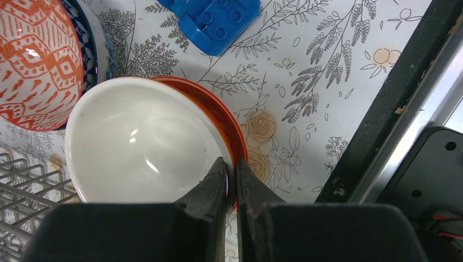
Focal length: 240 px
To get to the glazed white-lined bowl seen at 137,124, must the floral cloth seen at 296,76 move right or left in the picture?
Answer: left
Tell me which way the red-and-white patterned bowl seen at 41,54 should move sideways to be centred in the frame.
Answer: right
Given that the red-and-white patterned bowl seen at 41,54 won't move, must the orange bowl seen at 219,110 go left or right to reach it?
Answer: left
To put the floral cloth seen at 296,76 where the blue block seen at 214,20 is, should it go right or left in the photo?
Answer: left
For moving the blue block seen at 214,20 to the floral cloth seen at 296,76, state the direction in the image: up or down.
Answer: down
